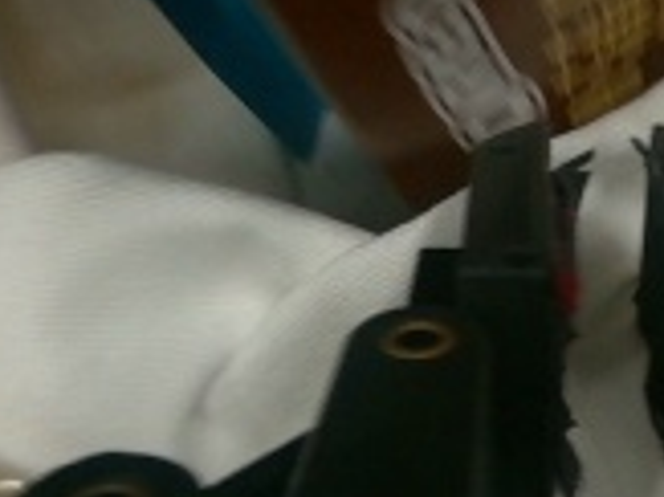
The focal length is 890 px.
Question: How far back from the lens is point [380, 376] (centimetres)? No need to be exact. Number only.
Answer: 7

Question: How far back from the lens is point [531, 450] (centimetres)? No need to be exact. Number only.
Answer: 8

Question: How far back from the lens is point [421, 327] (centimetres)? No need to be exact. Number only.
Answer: 7

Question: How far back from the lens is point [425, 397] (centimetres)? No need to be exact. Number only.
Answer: 7

